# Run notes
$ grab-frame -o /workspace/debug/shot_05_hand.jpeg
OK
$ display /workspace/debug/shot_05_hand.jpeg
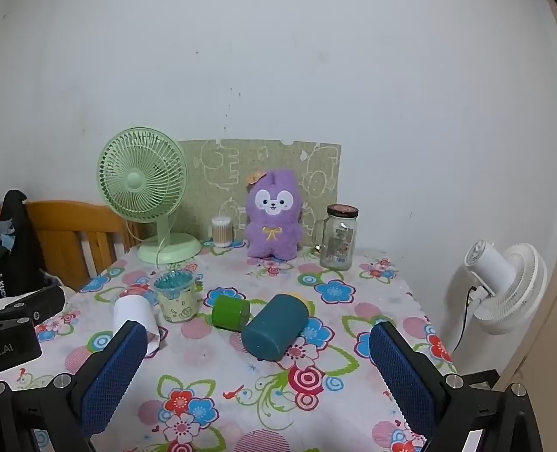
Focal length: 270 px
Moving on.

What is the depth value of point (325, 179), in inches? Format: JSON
{"result_in": 27.5}
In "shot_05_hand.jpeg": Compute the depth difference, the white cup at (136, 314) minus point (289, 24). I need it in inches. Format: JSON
{"result_in": -9.9}
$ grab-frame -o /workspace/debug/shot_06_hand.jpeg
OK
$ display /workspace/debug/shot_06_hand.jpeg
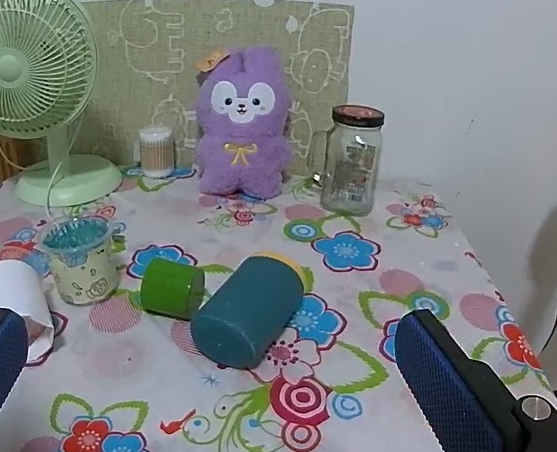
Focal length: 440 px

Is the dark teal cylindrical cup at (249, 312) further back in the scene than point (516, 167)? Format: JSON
{"result": false}
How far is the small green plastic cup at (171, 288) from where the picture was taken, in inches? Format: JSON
{"result_in": 15.2}
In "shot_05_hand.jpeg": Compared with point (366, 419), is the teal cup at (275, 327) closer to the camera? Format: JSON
{"result": false}
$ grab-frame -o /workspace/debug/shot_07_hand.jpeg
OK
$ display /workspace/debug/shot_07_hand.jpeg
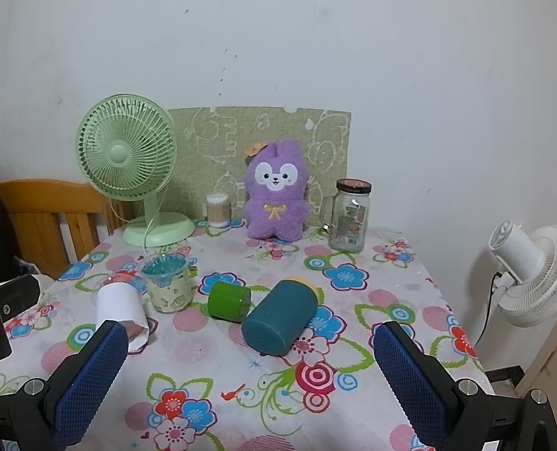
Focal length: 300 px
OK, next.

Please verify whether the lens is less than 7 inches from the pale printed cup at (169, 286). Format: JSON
{"result": false}
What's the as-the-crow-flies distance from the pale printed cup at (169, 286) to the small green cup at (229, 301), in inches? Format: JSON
{"result_in": 3.4}
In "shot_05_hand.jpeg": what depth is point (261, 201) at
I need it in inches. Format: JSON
{"result_in": 25.4}
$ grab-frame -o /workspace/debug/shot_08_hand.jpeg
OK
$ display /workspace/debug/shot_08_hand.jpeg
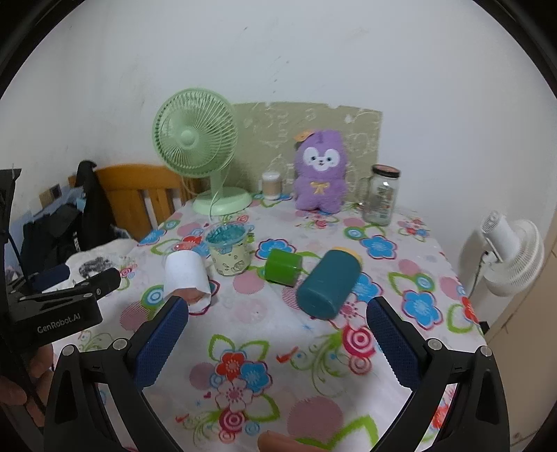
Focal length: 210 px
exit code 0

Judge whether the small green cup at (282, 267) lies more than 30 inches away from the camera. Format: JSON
{"result": false}
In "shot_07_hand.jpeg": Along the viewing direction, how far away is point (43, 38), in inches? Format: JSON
{"result_in": 21.5}
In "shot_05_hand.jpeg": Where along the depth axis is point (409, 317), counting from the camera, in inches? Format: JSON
{"result_in": 17.1}
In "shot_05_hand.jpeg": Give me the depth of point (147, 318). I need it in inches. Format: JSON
{"result_in": 12.9}
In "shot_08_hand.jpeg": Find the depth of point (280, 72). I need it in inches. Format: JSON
{"result_in": 18.3}
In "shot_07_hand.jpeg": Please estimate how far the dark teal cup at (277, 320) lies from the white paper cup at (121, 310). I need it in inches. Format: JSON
{"result_in": 7.4}
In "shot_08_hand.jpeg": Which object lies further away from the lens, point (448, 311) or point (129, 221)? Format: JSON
{"result": "point (129, 221)"}
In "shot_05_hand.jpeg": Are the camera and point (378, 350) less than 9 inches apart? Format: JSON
{"result": true}
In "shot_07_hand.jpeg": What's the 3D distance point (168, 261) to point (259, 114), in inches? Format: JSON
{"result_in": 16.0}
